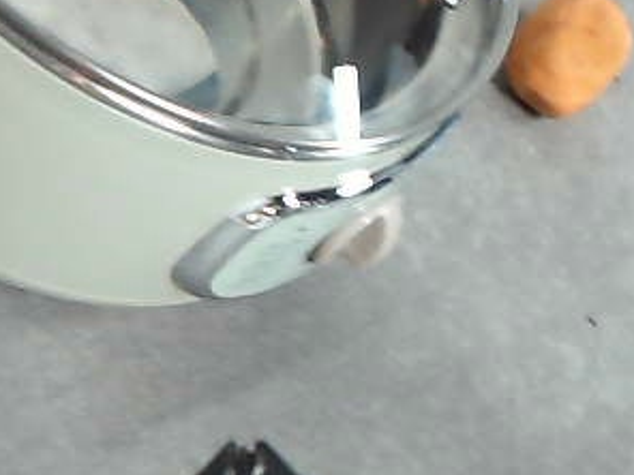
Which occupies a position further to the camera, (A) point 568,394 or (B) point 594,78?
(B) point 594,78

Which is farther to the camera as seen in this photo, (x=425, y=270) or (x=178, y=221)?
(x=425, y=270)

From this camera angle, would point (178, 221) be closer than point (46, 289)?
Yes

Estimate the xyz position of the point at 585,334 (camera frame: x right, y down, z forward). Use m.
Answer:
(0.141, 0.052, 0.524)

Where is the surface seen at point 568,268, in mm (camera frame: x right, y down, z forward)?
(136, 17, 539)

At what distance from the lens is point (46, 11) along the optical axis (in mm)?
405

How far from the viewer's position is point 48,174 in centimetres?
27.5

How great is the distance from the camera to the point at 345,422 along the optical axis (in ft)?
1.370

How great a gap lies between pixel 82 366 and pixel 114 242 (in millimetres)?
82

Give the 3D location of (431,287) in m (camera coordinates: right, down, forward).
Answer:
(0.056, 0.025, 0.478)

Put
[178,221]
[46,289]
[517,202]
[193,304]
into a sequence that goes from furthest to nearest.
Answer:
1. [517,202]
2. [193,304]
3. [46,289]
4. [178,221]

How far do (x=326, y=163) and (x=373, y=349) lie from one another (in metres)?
0.173

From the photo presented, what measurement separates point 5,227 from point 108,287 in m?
0.044

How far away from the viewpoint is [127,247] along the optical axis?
0.304m

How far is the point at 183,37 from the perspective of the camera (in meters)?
0.441

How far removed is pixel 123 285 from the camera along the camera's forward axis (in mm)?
328

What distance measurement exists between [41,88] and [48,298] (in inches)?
5.34

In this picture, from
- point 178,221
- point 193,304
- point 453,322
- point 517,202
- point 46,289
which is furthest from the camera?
point 517,202

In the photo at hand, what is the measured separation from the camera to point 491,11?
353 mm

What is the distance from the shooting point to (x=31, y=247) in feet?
1.008

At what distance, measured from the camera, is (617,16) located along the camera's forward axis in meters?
0.566

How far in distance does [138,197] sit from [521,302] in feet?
0.918

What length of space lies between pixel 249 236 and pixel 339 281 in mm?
153
